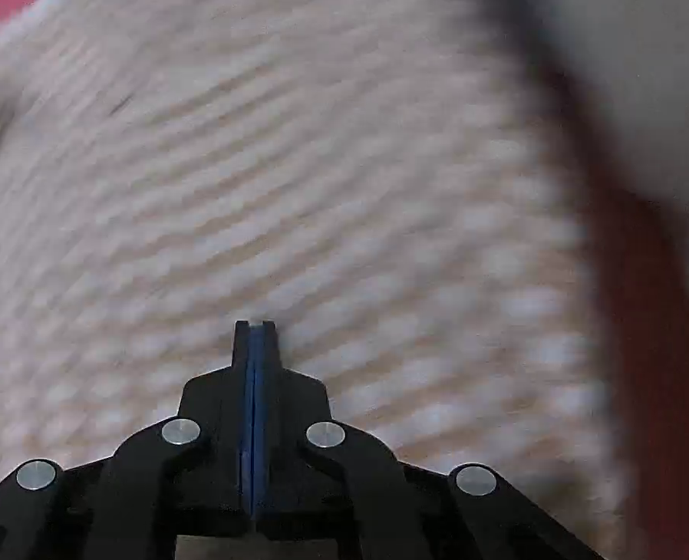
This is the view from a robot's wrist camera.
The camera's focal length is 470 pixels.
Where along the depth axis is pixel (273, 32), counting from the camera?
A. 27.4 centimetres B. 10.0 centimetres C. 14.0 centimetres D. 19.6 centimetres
C.

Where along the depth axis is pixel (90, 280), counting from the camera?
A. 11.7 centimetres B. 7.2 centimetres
A.

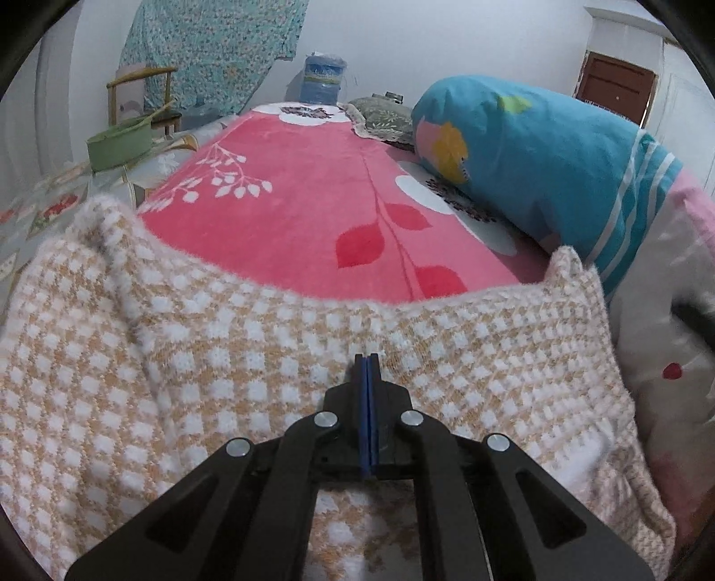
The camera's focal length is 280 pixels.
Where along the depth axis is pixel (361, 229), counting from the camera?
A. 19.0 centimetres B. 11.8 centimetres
A.

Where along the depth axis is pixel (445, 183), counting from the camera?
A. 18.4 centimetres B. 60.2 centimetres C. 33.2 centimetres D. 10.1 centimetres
C.

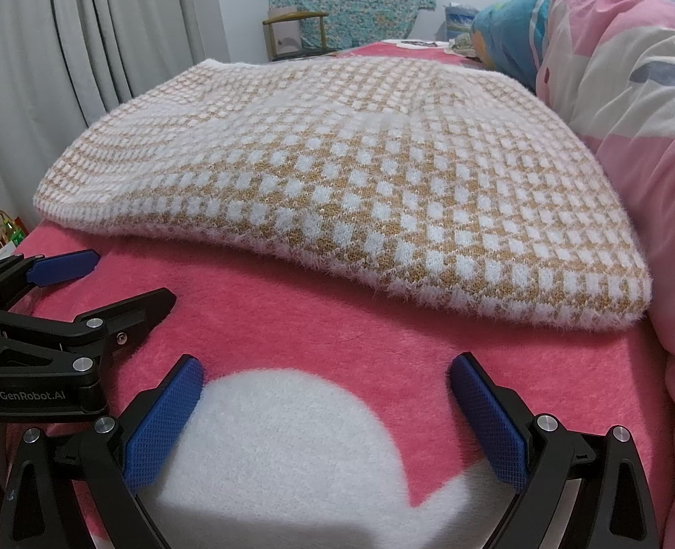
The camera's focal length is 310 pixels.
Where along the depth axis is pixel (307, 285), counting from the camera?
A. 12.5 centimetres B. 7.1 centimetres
A.

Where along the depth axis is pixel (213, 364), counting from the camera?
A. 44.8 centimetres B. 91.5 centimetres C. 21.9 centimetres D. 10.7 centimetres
D.

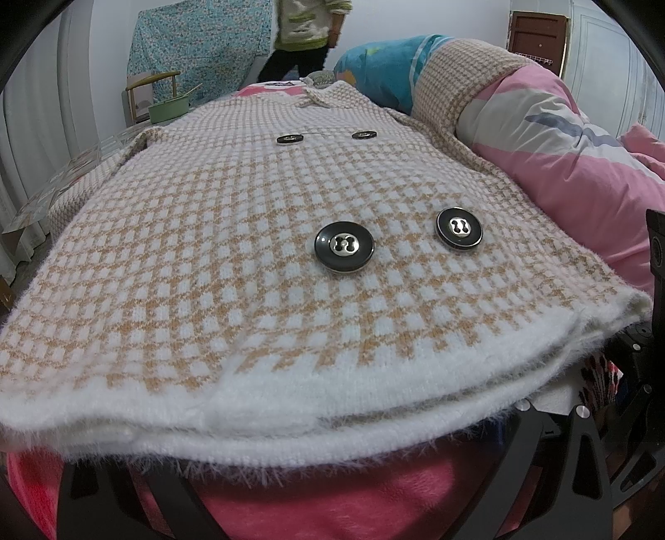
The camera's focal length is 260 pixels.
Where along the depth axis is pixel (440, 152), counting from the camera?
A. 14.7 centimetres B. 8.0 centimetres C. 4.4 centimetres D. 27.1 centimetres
D.

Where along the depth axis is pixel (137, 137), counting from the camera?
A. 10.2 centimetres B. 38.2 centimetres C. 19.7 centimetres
C.

